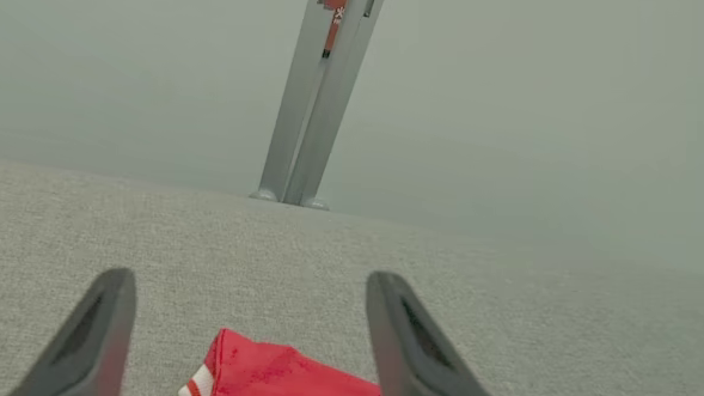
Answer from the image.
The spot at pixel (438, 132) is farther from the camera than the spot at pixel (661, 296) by 27.7 cm.
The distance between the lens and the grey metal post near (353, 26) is 67.8 cm.
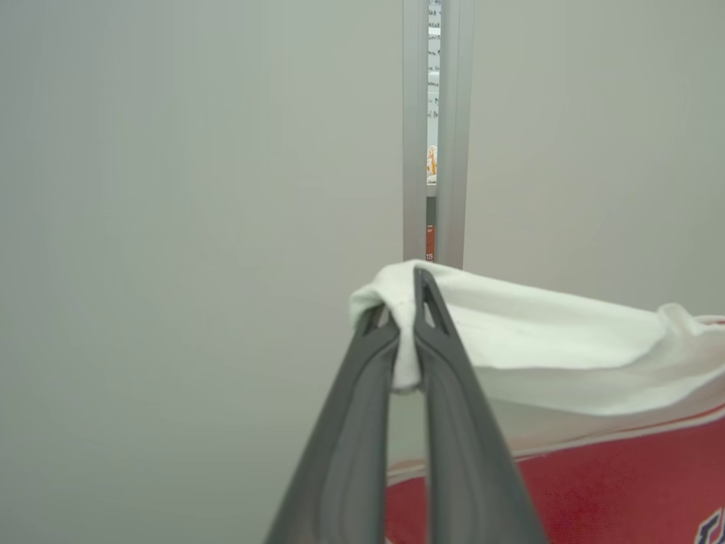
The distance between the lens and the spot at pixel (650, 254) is 50.2 cm.
